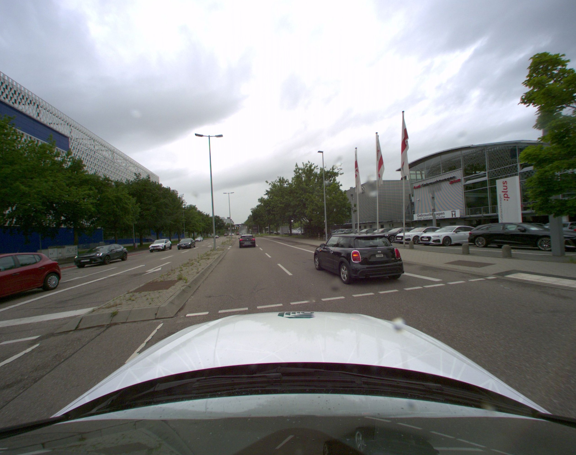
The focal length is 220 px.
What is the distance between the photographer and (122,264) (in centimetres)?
1662

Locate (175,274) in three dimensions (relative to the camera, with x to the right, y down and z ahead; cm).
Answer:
(-417, 171, 834)

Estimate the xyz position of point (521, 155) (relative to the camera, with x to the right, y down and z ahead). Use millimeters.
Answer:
(8357, -2556, 7754)

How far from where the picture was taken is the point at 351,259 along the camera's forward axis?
5.72 m

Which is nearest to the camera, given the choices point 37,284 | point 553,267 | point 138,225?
point 553,267

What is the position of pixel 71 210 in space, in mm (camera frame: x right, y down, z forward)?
(-26147, -2070, 27422)

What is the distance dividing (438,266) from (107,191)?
40.2 meters

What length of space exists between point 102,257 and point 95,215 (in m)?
22.7

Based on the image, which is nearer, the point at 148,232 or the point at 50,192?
the point at 50,192

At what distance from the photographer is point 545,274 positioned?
5792mm

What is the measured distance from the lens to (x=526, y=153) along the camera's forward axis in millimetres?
7654

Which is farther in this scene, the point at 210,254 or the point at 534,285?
the point at 210,254

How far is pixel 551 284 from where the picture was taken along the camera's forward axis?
503 cm

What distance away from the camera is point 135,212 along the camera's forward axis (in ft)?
135

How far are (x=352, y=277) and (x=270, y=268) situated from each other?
15.4 ft

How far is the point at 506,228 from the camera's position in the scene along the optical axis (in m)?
12.0

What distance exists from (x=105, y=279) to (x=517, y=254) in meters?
17.7

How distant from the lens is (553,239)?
8.58 m

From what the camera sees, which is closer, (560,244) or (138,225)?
(560,244)

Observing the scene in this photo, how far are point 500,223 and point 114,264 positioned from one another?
26.0 meters

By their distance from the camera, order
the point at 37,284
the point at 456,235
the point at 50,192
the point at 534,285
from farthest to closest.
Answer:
the point at 50,192
the point at 456,235
the point at 37,284
the point at 534,285

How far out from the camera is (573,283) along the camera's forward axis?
497 centimetres

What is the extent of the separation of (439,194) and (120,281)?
38.3 m
